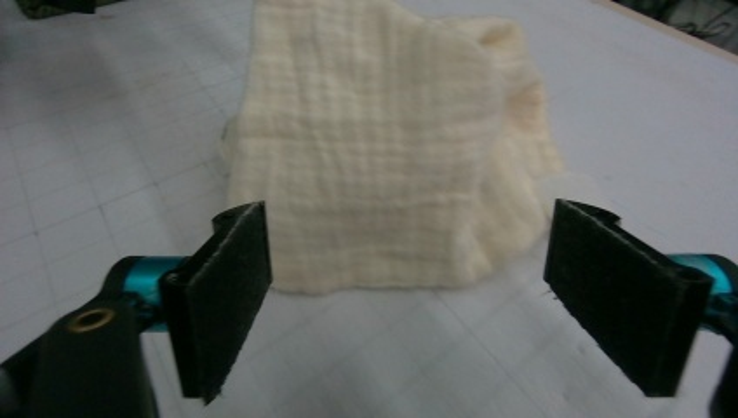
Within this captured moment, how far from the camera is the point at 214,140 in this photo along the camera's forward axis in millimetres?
196

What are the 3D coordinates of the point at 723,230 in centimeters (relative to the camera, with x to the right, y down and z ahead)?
(16.9, 1.1, 17.9)

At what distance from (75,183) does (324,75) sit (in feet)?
0.43

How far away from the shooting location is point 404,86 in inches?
4.89

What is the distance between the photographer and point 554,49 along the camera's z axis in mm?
277

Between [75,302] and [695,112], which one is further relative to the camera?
[695,112]

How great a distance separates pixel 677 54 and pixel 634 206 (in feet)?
0.60

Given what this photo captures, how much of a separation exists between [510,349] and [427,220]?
0.186 feet

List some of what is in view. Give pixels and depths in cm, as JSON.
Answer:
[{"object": "cloth", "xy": [392, 148], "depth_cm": 12.7}]

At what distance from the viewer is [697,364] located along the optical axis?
13.9 cm

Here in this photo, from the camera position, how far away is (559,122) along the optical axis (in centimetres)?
22.3

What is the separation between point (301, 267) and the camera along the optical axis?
5.66 inches

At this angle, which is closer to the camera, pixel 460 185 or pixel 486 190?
pixel 460 185

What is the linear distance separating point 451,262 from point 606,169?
0.12 metres

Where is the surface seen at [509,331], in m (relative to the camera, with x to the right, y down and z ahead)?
(0.053, 0.047, 0.142)

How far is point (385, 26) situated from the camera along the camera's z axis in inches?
4.86

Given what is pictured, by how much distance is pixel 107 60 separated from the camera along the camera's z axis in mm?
235

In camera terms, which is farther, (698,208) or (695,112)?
(695,112)
